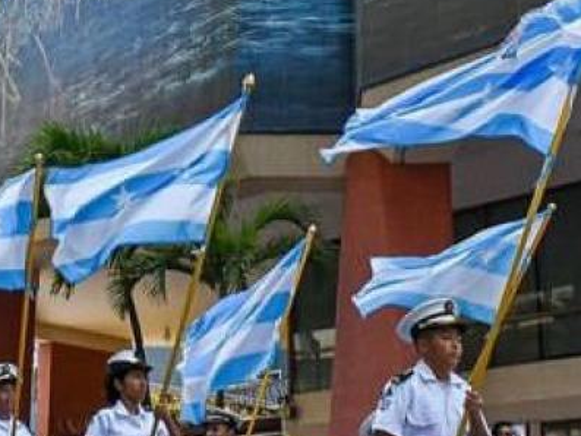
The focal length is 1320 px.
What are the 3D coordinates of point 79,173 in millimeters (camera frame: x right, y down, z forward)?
(-1956, -418, 12195)

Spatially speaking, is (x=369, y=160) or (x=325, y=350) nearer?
(x=369, y=160)

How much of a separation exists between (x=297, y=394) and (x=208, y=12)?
741 centimetres

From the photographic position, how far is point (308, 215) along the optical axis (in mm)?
22287

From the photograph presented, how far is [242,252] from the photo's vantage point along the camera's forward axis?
791 inches

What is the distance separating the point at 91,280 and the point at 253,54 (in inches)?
320

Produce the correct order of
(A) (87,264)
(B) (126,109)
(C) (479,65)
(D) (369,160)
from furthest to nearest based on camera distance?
(B) (126,109), (D) (369,160), (A) (87,264), (C) (479,65)

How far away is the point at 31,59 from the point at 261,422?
8480 mm

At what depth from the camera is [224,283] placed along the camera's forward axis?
20338 millimetres

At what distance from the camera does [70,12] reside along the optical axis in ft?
82.5

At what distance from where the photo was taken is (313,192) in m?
21.1

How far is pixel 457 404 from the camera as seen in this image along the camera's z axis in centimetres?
770

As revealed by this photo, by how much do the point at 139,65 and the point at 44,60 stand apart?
3639 mm

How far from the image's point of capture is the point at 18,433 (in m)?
10.4

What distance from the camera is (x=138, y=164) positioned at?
11.8m

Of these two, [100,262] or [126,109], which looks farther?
[126,109]

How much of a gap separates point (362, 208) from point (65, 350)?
15911 mm

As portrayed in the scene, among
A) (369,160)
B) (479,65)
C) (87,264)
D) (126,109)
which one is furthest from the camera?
(126,109)

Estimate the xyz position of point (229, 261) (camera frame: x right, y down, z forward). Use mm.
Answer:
(-938, 656, 20112)

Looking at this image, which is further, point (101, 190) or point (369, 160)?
point (369, 160)

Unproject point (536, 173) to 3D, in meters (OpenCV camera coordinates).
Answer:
(3.78, -0.68, 21.17)

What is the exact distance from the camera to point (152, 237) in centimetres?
1137

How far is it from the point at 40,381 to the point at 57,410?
1271mm
